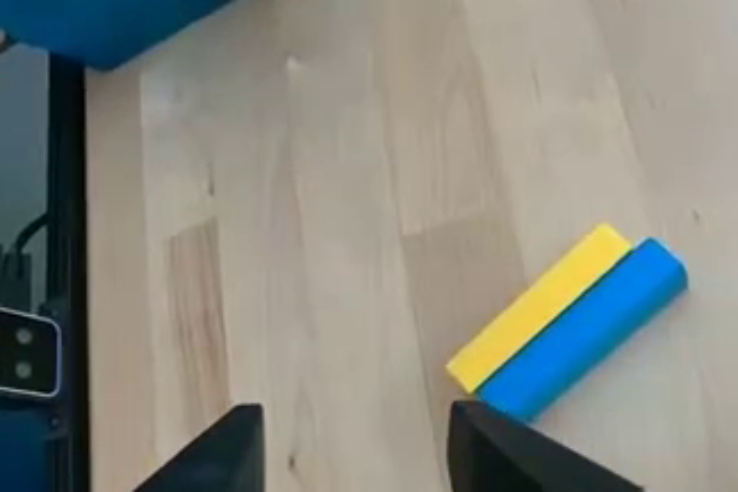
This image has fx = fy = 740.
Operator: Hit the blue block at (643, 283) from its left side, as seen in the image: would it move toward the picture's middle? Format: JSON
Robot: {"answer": "no"}
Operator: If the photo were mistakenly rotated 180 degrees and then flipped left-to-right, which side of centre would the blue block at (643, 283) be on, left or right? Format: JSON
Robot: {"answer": "right"}
